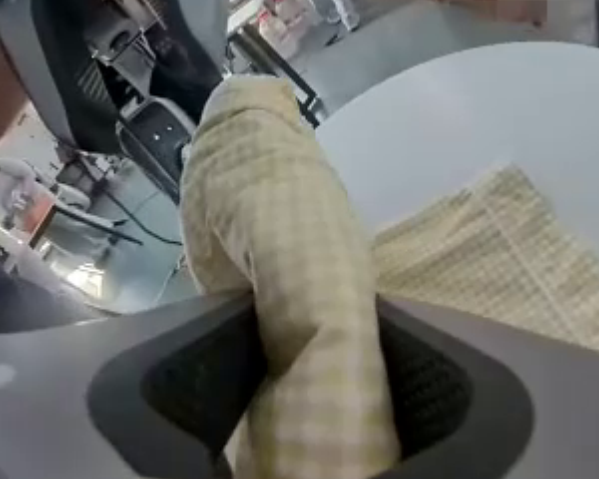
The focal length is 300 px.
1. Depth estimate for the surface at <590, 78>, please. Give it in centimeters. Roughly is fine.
Along the camera's viewing axis, the surface at <590, 78> is 17cm out.
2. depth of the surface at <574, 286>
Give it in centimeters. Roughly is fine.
The depth of the surface at <574, 286> is 14cm.
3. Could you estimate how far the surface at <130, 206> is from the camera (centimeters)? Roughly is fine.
The surface at <130, 206> has a depth from the camera of 294cm.
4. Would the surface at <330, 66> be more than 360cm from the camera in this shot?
no
